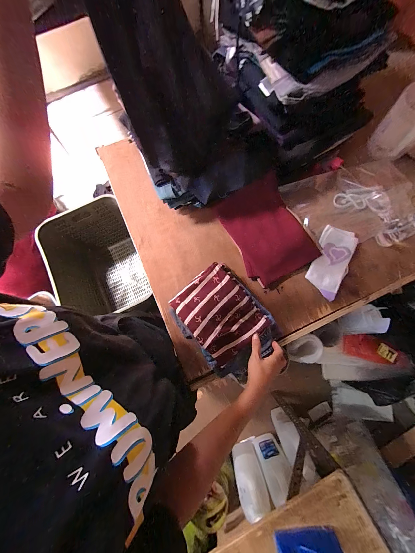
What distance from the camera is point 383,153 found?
2.083ft

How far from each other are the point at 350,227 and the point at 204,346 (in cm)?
52.6

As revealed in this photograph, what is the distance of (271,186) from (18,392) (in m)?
0.676

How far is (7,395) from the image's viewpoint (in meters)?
0.163

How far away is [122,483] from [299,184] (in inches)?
28.87

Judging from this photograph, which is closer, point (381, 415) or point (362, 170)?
point (362, 170)

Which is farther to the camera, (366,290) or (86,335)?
(366,290)

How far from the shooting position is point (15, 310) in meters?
0.209

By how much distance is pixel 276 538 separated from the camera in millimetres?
586

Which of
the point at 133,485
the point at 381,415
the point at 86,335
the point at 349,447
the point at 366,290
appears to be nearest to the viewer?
the point at 133,485

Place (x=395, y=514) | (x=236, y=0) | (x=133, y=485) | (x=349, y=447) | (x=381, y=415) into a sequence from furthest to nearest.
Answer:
(x=381, y=415)
(x=349, y=447)
(x=395, y=514)
(x=236, y=0)
(x=133, y=485)

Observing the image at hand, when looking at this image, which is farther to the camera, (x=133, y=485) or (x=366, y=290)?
(x=366, y=290)

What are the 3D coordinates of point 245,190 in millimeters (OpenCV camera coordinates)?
(115, -258, 637)

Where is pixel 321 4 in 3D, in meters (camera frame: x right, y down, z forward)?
(0.204, -0.486, 0.380)

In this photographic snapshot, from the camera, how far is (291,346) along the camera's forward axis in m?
0.625

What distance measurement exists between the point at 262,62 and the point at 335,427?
1.437m

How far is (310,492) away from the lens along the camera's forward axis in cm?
61.6

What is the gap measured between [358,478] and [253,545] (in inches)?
18.59

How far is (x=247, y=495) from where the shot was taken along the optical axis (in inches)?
35.66

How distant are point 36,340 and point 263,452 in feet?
3.925

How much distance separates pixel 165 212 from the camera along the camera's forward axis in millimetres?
662

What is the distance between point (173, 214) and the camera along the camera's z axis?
0.658 meters

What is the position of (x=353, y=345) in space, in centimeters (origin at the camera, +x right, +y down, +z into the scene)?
(62.0, 29.6, 90.6)
